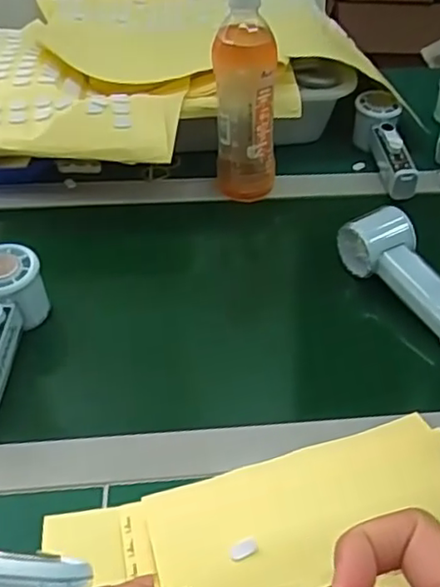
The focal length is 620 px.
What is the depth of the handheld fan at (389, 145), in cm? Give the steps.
Edge pixels: (369, 90), (397, 200)
True span ≈ 13.6 cm
Span in pixels = √((397 − 369)² + (200 − 90)²) = 114 px
Distance from the camera = focal length × true span / span in pixels = 620 × 13.6 / 114 = 74.0 cm
